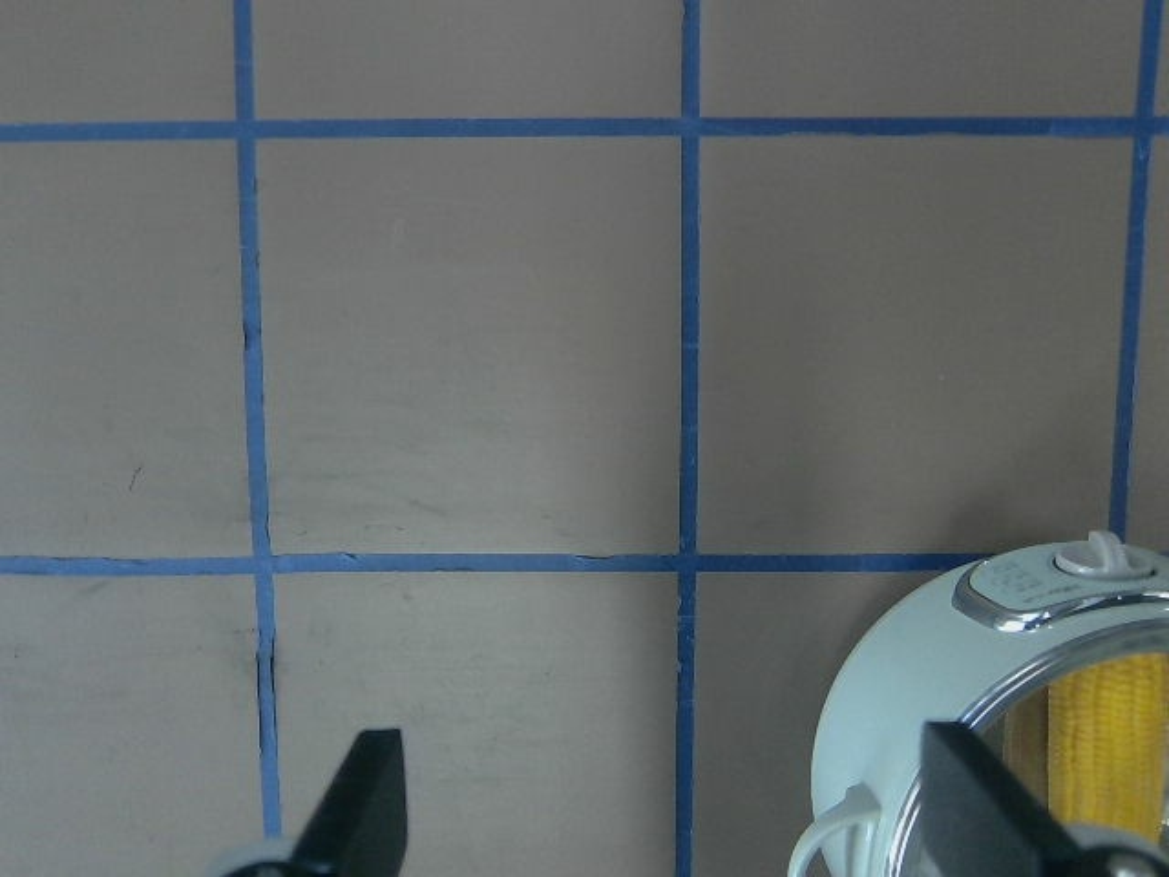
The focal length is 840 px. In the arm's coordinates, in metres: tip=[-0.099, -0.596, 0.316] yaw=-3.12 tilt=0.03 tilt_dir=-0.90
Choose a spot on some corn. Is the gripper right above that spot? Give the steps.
Corn: pixel (1105, 711)
Spot straight below the gripper: (621, 498)
Offset right in the picture: about 0.220 m
Offset up in the picture: about -0.088 m
Picture right, in the arm's axes = (cos(yaw), sin(yaw)) = (cos(-3.12), sin(-3.12)) = (-1.000, -0.022)
Picture up, in the arm's axes = (-sin(yaw), cos(yaw)) = (0.022, -1.000)
Move = offset right * picture right + offset up * picture up = 0.220 * (-1.000, -0.022) + (-0.088) * (0.022, -1.000) = (-0.222, 0.083) m
Goal = tip + move = (-0.099, -0.596) + (-0.222, 0.083) = (-0.321, -0.513) m
Length of the move = sqrt((-0.222)^2 + 0.083^2) = 0.237 m
Lined up (within 0.02 m)? 0.237 >= 0.02, so no
